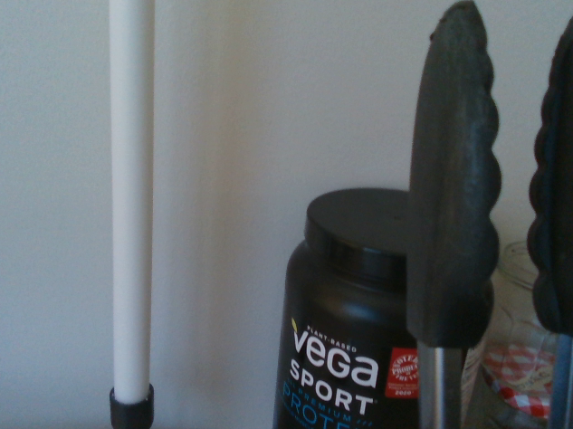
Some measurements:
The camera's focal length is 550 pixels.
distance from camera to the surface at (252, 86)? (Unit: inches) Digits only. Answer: 13.7
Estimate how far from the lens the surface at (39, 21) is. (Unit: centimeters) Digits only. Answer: 32.5
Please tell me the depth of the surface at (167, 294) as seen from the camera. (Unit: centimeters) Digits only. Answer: 39.6
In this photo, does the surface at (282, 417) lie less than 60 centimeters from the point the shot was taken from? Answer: Yes.
